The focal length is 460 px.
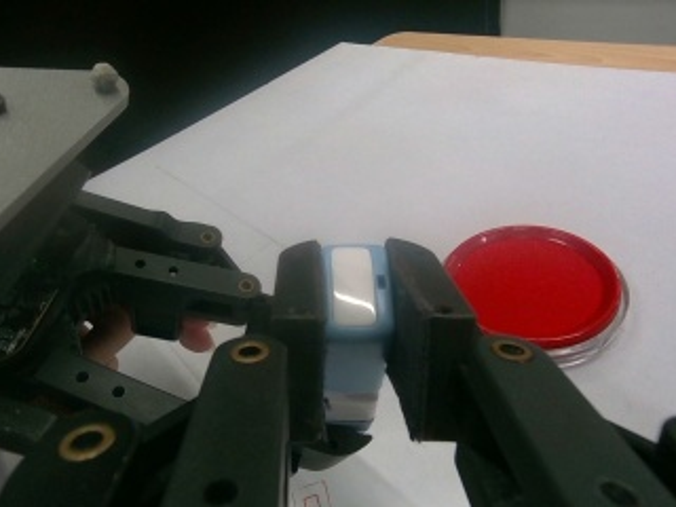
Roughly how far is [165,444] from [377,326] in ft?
0.14

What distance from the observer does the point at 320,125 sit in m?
0.42

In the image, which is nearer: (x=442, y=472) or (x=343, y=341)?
(x=343, y=341)

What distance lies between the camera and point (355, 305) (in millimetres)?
90

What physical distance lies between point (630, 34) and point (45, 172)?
1759 mm

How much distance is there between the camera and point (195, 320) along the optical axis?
15.5cm

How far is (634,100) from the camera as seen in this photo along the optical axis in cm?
33.6

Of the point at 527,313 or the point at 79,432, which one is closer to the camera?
the point at 79,432

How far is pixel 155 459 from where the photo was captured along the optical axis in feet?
0.20

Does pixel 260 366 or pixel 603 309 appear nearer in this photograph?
pixel 260 366

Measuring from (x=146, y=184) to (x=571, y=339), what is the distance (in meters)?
0.36

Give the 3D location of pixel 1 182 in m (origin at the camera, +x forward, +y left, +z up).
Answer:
(0.077, 0.059, 0.012)

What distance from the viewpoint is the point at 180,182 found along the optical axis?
0.39 metres

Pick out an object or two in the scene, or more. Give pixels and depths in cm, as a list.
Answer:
- small stamp (353, 317): 8.9 cm

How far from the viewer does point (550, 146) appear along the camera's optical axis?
316 mm

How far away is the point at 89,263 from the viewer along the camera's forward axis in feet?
0.41

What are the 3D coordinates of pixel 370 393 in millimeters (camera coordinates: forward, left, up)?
(105, -7, -32)

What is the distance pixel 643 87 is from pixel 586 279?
21.9 cm
